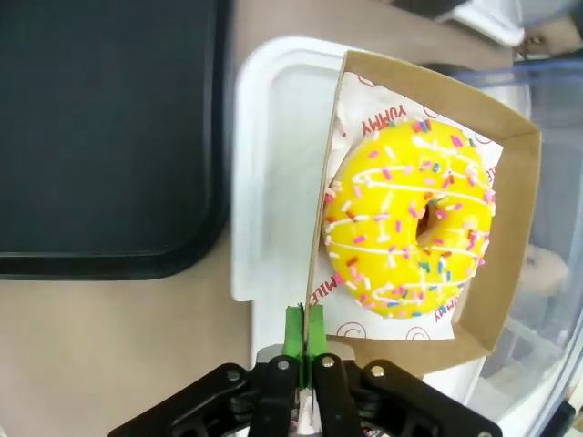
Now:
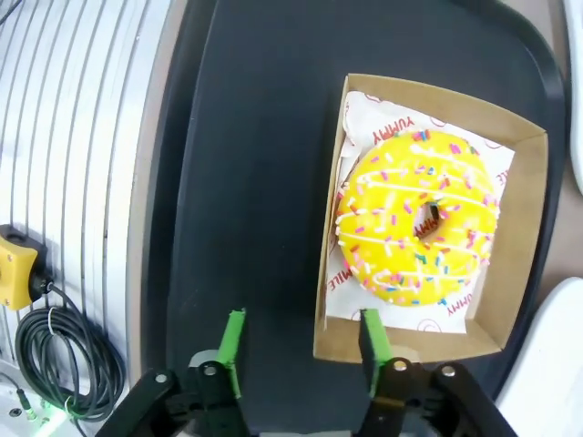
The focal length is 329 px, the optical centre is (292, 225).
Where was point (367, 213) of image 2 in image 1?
moved
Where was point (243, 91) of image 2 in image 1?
out of view
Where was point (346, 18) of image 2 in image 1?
out of view
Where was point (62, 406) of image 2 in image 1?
out of view
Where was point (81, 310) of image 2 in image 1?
out of view
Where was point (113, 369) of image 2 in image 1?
out of view
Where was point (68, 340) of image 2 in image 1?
out of view
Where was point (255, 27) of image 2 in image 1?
out of view
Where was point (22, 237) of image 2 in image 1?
out of view
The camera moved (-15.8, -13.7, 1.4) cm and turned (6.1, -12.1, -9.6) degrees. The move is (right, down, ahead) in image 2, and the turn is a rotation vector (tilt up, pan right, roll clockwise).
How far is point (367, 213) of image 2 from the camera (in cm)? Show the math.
In image 1: it moved, so can't triangulate
Estimated depth ~ 14.6 cm
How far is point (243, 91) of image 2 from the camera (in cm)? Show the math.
In image 1: out of view, so can't triangulate
Estimated depth ~ 17.4 cm
